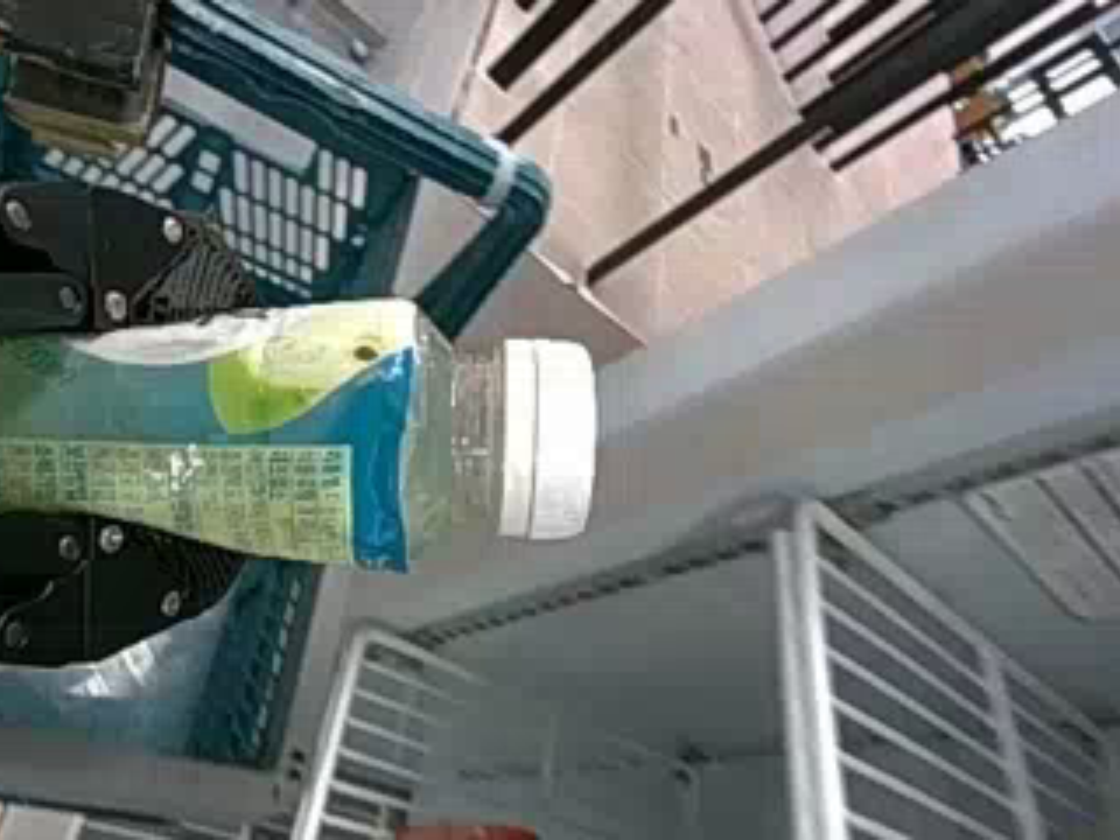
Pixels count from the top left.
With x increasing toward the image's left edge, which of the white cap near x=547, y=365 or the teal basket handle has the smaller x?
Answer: the white cap
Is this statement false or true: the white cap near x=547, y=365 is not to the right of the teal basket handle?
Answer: false
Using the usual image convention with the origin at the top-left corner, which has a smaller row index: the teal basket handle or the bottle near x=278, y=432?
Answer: the teal basket handle
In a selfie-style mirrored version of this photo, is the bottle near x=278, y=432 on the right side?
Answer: yes
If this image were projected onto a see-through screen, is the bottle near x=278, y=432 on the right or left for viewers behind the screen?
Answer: right
